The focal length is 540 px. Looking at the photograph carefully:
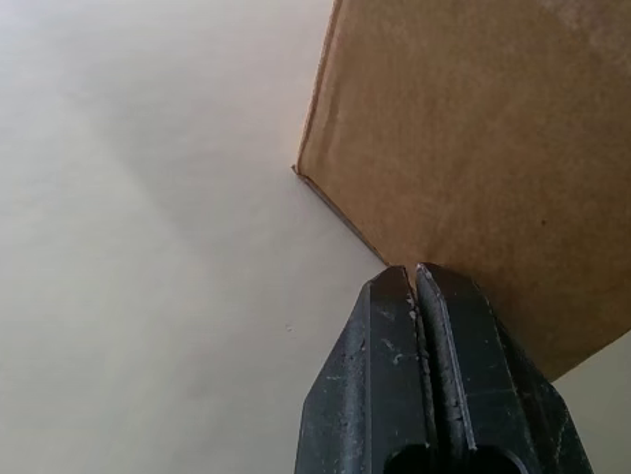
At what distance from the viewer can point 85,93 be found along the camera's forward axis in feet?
0.42

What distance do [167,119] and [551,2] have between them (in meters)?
0.09

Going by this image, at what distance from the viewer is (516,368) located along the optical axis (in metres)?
0.07

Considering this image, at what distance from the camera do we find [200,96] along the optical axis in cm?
13.4

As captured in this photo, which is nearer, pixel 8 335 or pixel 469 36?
pixel 469 36

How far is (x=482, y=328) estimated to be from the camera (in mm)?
73

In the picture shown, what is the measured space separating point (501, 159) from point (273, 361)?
0.179 ft

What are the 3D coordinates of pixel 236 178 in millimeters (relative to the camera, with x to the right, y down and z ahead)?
(-17, -13, 123)

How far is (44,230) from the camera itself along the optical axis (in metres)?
0.11

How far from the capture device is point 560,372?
3.40 inches

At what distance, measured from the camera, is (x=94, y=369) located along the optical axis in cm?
9.6

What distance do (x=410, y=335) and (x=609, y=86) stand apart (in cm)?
4.0

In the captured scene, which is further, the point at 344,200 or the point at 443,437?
the point at 344,200

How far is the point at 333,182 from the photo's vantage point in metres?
0.11

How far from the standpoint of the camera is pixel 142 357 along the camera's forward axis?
98 millimetres

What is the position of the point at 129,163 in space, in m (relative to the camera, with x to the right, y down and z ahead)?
(-0.040, -0.016, 0.121)

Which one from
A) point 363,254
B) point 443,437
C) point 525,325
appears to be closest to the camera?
point 443,437

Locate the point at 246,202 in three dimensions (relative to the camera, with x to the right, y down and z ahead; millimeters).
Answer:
(-15, -7, 120)

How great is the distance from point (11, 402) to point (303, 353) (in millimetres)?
49

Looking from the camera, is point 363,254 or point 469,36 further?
point 363,254

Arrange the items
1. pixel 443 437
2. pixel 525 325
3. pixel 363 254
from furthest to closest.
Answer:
pixel 363 254
pixel 525 325
pixel 443 437

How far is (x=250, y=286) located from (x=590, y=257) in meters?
0.06
